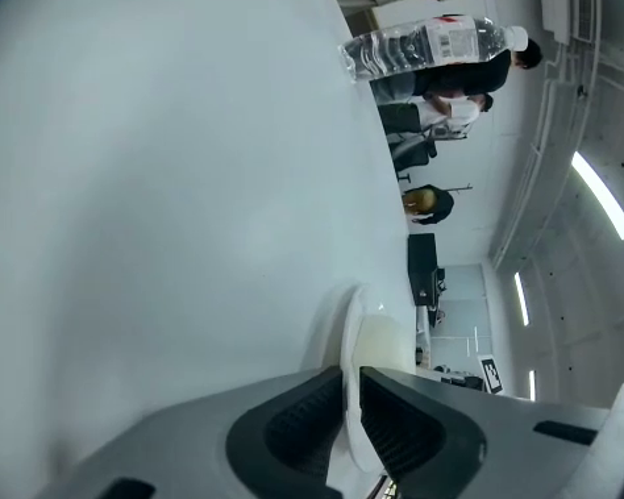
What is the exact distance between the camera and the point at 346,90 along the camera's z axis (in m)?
0.206

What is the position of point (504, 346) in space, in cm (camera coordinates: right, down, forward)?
(467.0, 235.5, 309.4)

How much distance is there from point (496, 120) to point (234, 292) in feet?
13.469

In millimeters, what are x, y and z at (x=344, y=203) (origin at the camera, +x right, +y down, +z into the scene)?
(27, -40, 170)

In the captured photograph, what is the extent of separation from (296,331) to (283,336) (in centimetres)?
1.1

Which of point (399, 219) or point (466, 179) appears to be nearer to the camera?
point (399, 219)

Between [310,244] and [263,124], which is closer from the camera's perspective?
[263,124]

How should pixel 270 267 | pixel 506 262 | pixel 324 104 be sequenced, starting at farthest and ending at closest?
pixel 506 262 > pixel 324 104 > pixel 270 267

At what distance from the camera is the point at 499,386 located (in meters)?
0.151

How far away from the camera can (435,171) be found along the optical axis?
3275 mm

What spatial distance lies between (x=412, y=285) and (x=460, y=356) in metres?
5.197

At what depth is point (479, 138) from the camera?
2.441 metres

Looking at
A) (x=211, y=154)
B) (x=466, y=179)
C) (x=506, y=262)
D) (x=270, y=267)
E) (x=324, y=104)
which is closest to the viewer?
(x=211, y=154)

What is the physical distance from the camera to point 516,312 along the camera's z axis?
3.273 meters

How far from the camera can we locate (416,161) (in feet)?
9.660

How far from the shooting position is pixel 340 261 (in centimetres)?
15.3

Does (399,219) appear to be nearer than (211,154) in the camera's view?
No

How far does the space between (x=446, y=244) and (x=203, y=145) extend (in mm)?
6009

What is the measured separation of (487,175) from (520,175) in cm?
72.5

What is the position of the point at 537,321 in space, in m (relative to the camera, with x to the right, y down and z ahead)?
(5.428, 1.663, 2.720)

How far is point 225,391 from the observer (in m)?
0.066

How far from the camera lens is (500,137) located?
7.323 ft

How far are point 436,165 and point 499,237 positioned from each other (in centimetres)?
309.5
